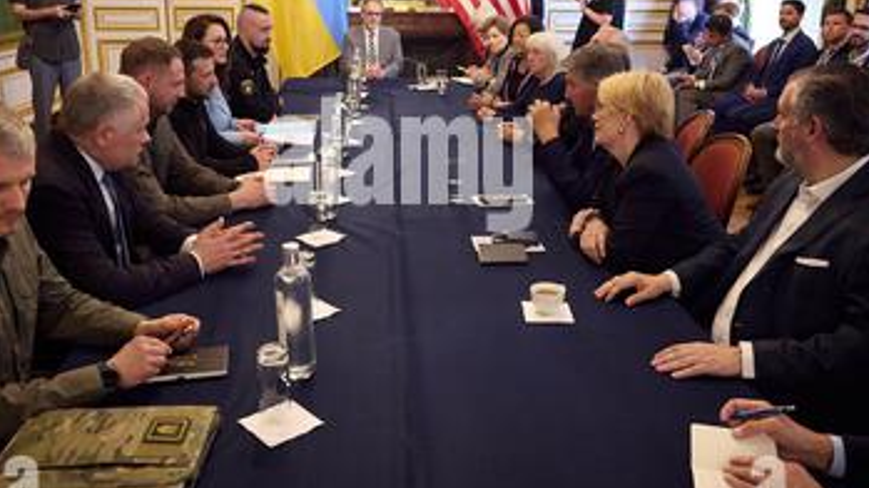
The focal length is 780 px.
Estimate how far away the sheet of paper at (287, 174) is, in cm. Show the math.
Edge pixels: (262, 175), (313, 173)
True span ~ 19.5 cm
Span in pixels = sqrt((313 - 262)**2 + (175 - 173)**2) = 51 px
Distance from the camera = focal length * true span / span in pixels = 780 * 19.5 / 51 = 298.2 cm
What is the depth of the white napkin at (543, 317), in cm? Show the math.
Edge pixels: (521, 312), (572, 313)
True span ~ 11.9 cm
Span in pixels = sqrt((572 - 521)**2 + (313 - 312)**2) = 51 px
Distance from the camera = focal length * true span / span in pixels = 780 * 11.9 / 51 = 182.0 cm
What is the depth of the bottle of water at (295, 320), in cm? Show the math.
Edge pixels: (291, 241), (297, 382)
True span ~ 28.9 cm
Span in pixels = sqrt((297 - 291)**2 + (382 - 241)**2) = 141 px
Distance from the camera = focal length * true span / span in pixels = 780 * 28.9 / 141 = 159.9 cm
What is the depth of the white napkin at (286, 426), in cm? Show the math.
Edge pixels: (238, 422), (323, 423)
True span ~ 15.0 cm
Span in pixels = sqrt((323 - 238)**2 + (423 - 422)**2) = 85 px
Distance from the camera = focal length * true span / span in pixels = 780 * 15.0 / 85 = 137.6 cm
